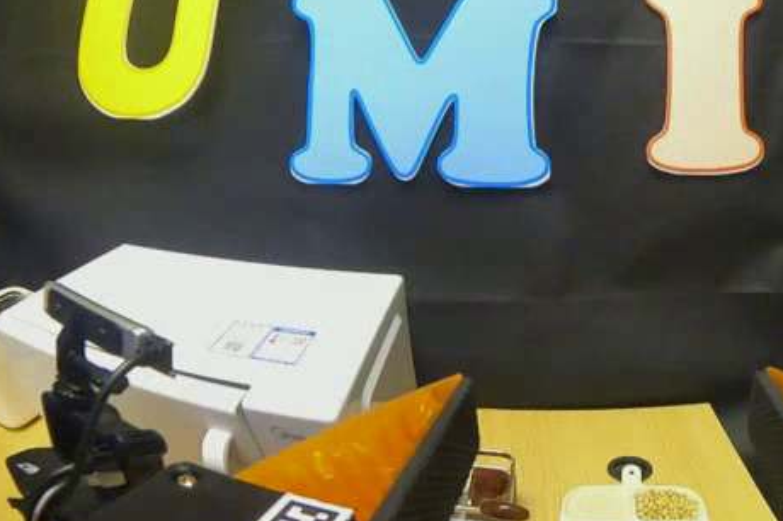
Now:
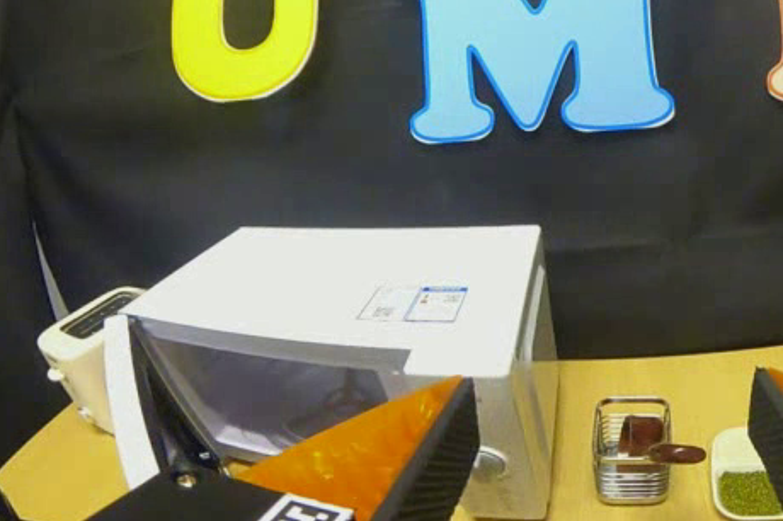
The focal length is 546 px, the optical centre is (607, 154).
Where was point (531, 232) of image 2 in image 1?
[394, 281]
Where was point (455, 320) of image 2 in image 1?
[296, 363]
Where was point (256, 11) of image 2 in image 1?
[157, 31]
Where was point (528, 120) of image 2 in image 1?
[404, 169]
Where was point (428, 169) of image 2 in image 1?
[303, 208]
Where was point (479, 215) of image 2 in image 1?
[346, 259]
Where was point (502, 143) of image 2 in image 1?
[377, 190]
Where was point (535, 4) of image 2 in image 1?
[421, 53]
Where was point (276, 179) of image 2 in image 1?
[161, 200]
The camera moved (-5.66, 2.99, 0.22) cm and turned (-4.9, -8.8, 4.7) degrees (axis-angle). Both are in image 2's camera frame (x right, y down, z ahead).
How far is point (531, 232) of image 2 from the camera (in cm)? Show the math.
Same point in image 1: (394, 281)
Lens distortion: too large to triangulate
Depth: about 62.1 cm
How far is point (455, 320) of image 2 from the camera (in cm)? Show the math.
Same point in image 1: (296, 363)
Lens distortion: too large to triangulate
Depth: about 40.9 cm
